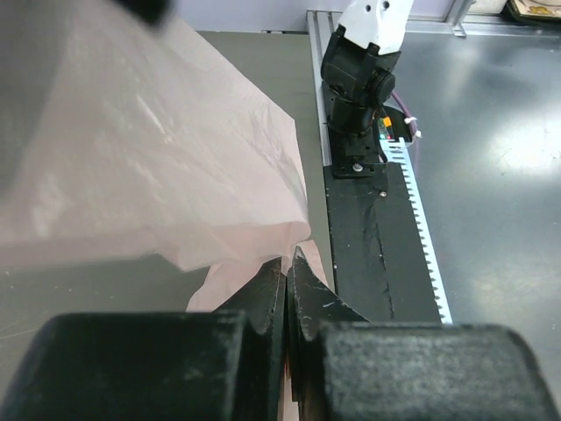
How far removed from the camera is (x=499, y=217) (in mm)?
458

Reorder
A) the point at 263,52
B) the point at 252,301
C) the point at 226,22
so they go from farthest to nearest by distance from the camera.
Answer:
1. the point at 226,22
2. the point at 263,52
3. the point at 252,301

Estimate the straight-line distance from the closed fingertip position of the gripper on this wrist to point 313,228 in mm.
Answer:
289

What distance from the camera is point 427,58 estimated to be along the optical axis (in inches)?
24.78

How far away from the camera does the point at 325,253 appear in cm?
42.0

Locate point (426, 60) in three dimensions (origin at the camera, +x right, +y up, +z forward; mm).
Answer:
(261, 277, 626)

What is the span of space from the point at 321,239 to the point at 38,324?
32.5cm

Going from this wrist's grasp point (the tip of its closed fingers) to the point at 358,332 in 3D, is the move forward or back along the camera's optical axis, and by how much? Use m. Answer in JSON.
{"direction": "back", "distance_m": 0.116}

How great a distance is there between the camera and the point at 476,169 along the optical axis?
49.8cm

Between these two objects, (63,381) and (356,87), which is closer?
(63,381)

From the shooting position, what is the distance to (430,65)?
619 millimetres

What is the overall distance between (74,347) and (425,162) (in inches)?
20.73

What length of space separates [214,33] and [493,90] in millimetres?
514

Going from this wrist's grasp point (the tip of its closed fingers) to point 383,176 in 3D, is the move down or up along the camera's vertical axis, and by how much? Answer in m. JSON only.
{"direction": "up", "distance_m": 0.067}

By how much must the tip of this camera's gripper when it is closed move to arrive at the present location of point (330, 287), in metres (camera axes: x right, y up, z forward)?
(0.051, -0.069, 0.249)

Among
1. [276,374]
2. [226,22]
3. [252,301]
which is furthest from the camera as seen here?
[226,22]

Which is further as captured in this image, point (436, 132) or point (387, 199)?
point (436, 132)

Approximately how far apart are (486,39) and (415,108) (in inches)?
10.89

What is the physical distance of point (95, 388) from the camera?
3.0cm

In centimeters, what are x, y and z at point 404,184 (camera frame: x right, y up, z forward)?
(16.6, 3.7, 47.6)

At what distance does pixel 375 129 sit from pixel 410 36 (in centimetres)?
27.9

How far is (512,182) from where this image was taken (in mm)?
488

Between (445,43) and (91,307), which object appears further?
(445,43)

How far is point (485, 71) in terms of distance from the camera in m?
0.619

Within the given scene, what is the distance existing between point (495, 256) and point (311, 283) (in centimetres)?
41.8

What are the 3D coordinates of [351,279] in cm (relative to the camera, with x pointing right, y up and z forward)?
(7.8, -8.0, 40.2)

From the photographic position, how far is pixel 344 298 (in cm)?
38.9
